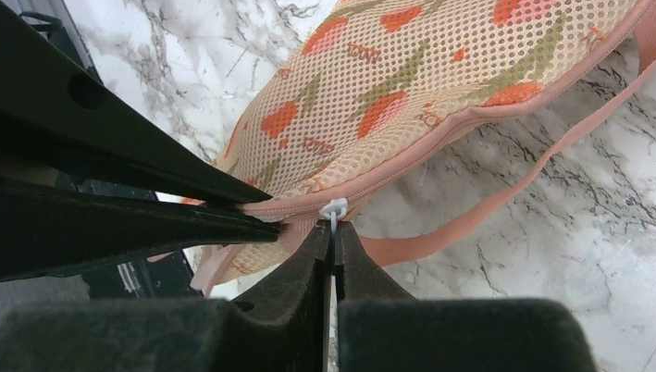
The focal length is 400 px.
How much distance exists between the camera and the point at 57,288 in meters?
0.43

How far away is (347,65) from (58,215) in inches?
5.68

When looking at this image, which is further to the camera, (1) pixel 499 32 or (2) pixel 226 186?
(1) pixel 499 32

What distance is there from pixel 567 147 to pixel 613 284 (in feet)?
0.24

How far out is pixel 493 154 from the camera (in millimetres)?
225

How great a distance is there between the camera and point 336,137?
184 millimetres

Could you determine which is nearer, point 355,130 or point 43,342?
point 43,342

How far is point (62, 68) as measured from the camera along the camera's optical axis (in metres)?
0.09

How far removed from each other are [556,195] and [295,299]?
183 millimetres

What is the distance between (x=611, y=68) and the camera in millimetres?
198

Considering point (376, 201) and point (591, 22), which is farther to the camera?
point (376, 201)

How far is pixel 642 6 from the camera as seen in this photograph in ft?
0.45

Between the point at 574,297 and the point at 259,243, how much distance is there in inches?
6.42

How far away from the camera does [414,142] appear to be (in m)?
0.15

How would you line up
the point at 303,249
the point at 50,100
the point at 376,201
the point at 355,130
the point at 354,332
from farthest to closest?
the point at 376,201 > the point at 355,130 > the point at 303,249 > the point at 50,100 > the point at 354,332

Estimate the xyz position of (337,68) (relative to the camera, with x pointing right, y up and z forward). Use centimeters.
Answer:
(0.5, 5.9, 20.1)

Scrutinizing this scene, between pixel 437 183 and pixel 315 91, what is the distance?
95 millimetres

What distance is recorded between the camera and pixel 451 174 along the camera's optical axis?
0.775 feet

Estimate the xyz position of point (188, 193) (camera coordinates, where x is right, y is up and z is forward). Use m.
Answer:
(-0.042, -0.002, 0.123)

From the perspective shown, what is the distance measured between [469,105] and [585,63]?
0.145 ft

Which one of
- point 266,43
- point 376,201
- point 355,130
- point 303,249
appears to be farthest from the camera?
point 266,43

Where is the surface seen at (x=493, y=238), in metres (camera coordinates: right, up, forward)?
(0.094, -0.029, 0.221)

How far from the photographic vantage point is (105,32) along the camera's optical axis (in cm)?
43.6
